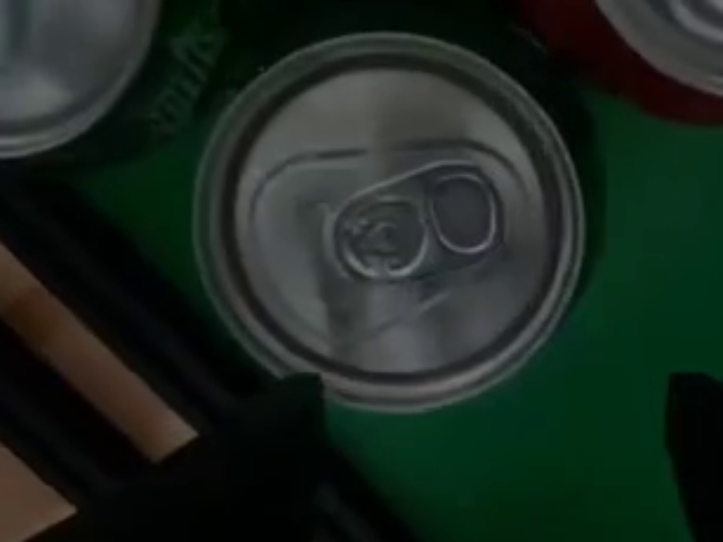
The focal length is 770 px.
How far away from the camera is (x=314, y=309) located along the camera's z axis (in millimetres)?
119

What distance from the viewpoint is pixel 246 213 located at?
0.116 metres

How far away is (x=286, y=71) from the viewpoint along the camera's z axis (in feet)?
0.351

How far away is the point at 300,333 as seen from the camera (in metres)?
0.121

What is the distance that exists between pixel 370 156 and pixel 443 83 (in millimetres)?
14

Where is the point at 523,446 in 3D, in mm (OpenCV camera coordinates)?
(56, 60, 257)

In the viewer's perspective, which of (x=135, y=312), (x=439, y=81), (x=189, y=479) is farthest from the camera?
(x=135, y=312)

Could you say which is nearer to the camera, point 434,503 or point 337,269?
point 337,269

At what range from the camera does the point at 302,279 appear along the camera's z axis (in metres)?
0.117

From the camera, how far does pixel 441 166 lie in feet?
0.349

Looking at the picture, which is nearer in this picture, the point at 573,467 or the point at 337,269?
the point at 337,269

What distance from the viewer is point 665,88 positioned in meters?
0.100

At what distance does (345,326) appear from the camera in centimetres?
11.9

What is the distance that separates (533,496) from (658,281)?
8.8 centimetres

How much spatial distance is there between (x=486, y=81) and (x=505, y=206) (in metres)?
0.018

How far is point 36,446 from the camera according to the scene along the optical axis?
270mm

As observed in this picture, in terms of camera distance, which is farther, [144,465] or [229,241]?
[144,465]

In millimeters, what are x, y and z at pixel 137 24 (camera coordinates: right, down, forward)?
(-30, -33, 106)

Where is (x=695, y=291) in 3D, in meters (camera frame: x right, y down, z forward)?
(0.104, 0.006, 0.230)

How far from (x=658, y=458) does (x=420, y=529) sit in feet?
0.288

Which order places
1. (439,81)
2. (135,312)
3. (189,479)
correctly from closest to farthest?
(189,479) → (439,81) → (135,312)

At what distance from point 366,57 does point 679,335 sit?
17.3 centimetres

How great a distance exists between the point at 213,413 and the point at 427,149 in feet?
0.578
